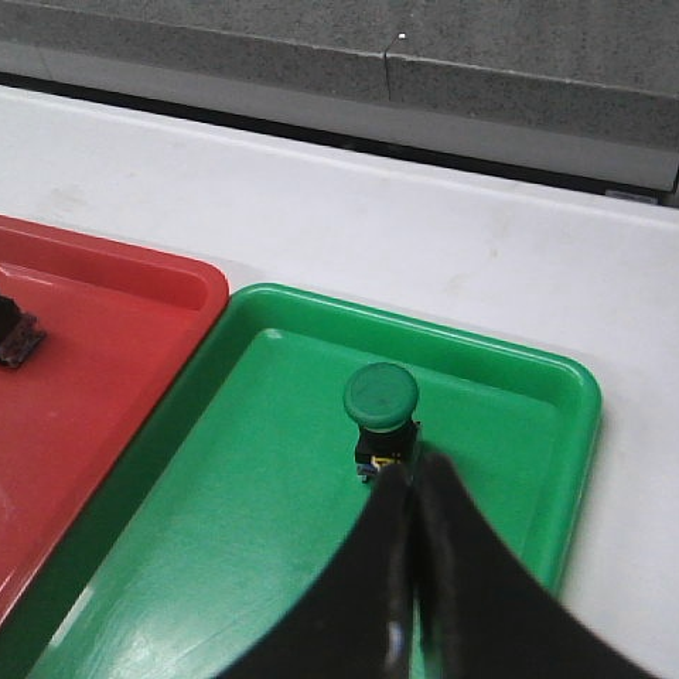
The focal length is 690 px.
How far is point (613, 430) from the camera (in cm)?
41.3
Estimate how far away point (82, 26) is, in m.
0.594
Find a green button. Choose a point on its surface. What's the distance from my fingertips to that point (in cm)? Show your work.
Where the fingertips would meet: at (426, 514), depth ≈ 11.7 cm
Green button: at (382, 392), depth ≈ 34.5 cm
Ahead = object depth - fingertip depth = 34.5 - 11.7 = 22.8 cm
Right of the fingertips ≈ -1.6 cm
Down from the fingertips ≈ 0.3 cm
Total distance = sqrt(ahead^2 + right^2 + down^2) = sqrt(22.8^2 + (-1.6)^2 + 0.3^2) = 22.9 cm
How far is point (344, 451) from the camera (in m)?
0.413
